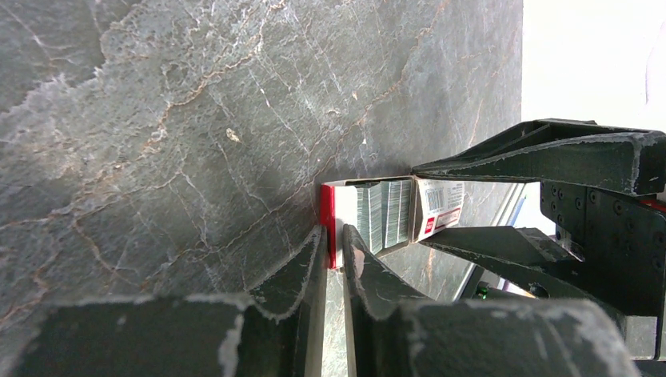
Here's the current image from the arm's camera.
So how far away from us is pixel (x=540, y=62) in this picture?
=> 47.1 centimetres
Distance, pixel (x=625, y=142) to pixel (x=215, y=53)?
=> 14.8 centimetres
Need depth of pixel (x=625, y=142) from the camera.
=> 12.6 centimetres
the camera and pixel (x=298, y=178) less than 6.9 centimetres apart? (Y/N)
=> N
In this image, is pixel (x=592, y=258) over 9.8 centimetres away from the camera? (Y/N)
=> Y
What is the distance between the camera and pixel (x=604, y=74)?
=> 44.2 centimetres
